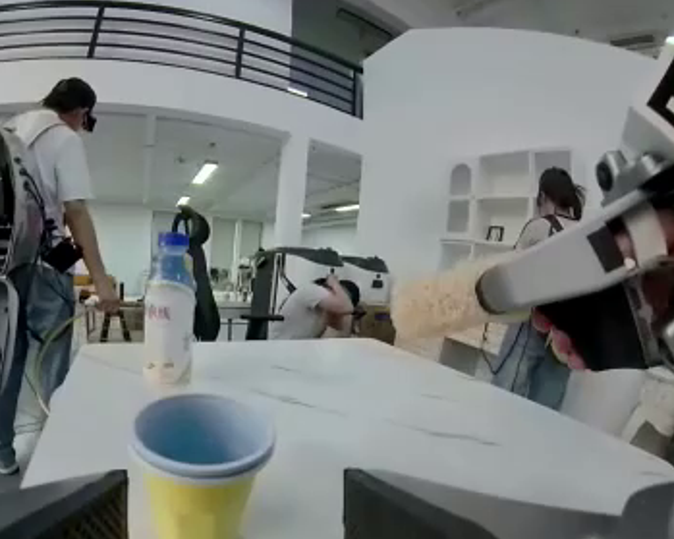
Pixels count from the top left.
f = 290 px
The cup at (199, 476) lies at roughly 9 centimetres from the camera.
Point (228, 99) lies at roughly 263 centimetres from the camera.
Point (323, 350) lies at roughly 61 centimetres from the camera.
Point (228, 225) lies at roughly 510 centimetres from the camera.
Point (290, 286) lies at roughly 222 centimetres from the camera.
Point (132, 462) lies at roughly 15 centimetres from the camera.
